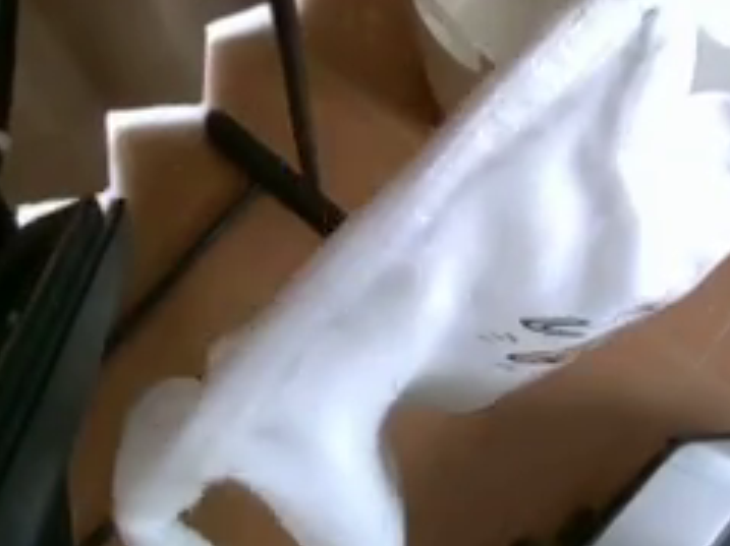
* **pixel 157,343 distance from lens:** 1.34 metres.
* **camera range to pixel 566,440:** 1.30 metres.
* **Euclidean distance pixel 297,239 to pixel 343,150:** 0.15 metres.
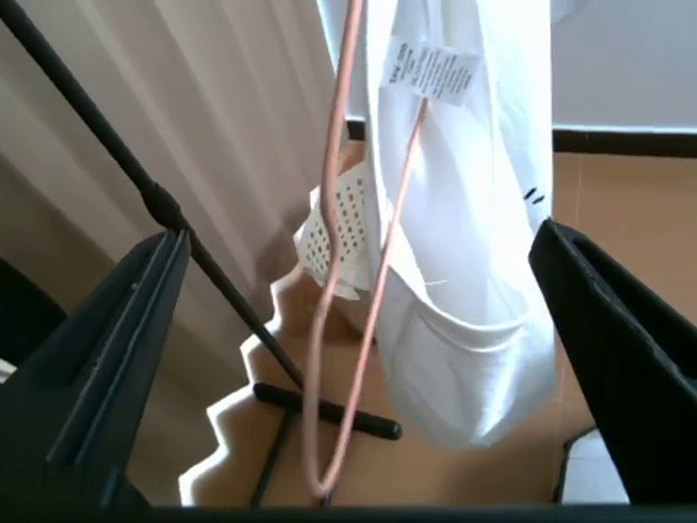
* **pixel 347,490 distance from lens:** 1.09 metres.
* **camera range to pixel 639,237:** 1.26 metres.
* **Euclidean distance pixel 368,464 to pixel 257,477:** 0.28 metres.
